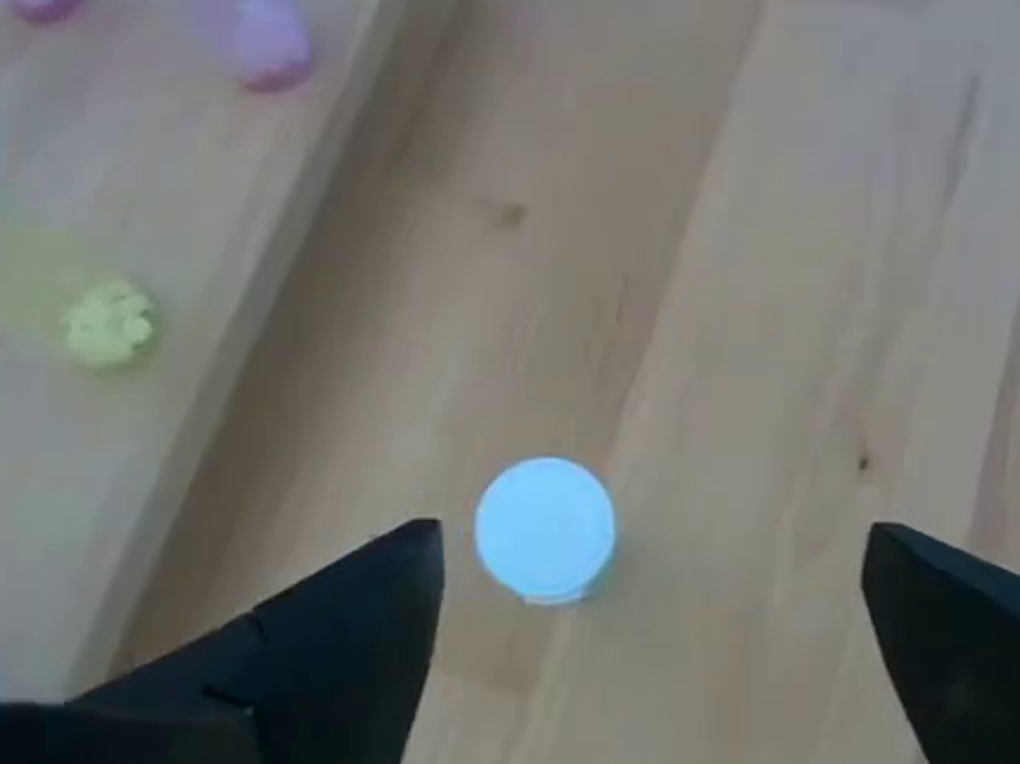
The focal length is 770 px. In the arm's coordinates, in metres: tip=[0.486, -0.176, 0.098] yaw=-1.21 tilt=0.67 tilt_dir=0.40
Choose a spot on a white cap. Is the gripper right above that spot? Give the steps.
White cap: at (546, 530)
Spot straight below the gripper: (634, 621)
Error right in the image ≈ -0.018 m
Error up in the image ≈ 0.012 m
Image right, in the arm's axes = (cos(yaw), sin(yaw)) = (cos(-1.21), sin(-1.21)) = (0.353, -0.936)
Image up, in the arm's axes = (-sin(yaw), cos(yaw)) = (0.936, 0.353)
Move = error right × image right + error up × image up = -0.018 × (0.353, -0.936) + 0.012 × (0.936, 0.353) = (0.005, 0.021) m
Target = tip + move = (0.486, -0.176) + (0.005, 0.021) = (0.491, -0.155) m
Length of the move = √(0.005² + 0.021²) = 0.022 m
Lined up (within 0.02 m)? 0.022 ≥ 0.02, so no
